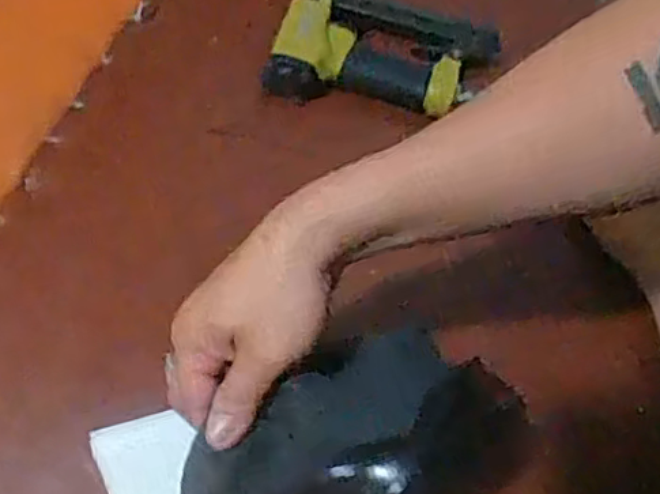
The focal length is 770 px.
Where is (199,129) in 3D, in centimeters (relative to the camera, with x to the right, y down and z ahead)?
(-11.9, -10.4, 69.6)

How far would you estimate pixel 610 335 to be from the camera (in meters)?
0.648

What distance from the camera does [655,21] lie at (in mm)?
393

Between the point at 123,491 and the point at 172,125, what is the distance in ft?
1.183

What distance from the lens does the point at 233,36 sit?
2.496ft

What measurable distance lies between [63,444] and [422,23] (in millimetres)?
506

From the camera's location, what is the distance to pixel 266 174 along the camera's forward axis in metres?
0.683

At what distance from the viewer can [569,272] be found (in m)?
0.633

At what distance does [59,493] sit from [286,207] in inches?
11.01

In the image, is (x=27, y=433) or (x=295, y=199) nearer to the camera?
(x=295, y=199)

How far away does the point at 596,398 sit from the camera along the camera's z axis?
0.660 metres

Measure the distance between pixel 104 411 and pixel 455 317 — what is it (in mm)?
287

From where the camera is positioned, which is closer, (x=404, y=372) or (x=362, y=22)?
(x=404, y=372)

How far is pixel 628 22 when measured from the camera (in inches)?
15.73

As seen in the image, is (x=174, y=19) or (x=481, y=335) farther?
(x=174, y=19)

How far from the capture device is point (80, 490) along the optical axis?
51.4 centimetres

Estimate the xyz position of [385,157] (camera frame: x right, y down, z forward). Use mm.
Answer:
(27, -45, 409)

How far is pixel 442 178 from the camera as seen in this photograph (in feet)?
1.309

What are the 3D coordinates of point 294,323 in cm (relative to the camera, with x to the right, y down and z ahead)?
(-1.9, 4.0, 39.5)

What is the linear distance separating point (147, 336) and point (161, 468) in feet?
0.538

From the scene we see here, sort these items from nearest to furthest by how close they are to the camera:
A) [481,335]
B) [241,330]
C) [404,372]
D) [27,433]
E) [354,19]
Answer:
1. [241,330]
2. [404,372]
3. [27,433]
4. [481,335]
5. [354,19]

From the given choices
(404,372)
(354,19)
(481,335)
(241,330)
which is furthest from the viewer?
(354,19)

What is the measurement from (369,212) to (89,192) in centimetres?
33.1
